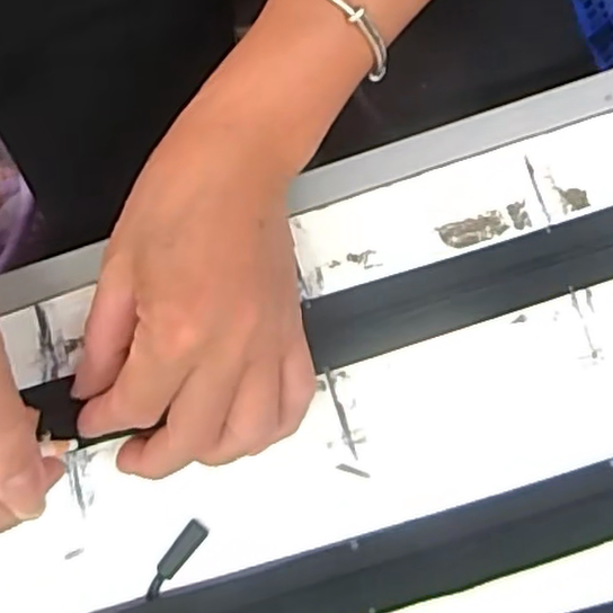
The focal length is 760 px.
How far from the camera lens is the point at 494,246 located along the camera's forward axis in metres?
0.345

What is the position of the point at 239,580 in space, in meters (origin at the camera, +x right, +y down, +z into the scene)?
(-0.027, 0.107, 0.344)

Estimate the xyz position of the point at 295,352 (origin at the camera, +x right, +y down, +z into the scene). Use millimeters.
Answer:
(-4, 16, 318)

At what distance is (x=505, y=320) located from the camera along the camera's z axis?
0.346 m

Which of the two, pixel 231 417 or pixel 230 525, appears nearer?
pixel 231 417

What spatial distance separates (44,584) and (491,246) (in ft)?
0.772

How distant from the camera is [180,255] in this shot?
0.283 m

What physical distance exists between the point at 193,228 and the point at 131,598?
16.0 centimetres

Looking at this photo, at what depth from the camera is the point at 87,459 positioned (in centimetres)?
34.5

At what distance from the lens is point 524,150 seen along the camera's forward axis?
1.132 ft

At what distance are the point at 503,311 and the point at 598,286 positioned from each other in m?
0.044

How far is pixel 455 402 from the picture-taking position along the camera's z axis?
34.5 centimetres

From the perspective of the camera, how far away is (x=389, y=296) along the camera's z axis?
348 millimetres

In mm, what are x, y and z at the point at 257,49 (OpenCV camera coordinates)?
(-20, -105, 298)

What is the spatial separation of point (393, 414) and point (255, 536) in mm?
76

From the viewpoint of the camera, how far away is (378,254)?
1.135 feet

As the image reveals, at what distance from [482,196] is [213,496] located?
174 mm

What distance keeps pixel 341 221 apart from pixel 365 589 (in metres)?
0.152

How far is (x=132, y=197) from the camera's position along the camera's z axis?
0.986ft
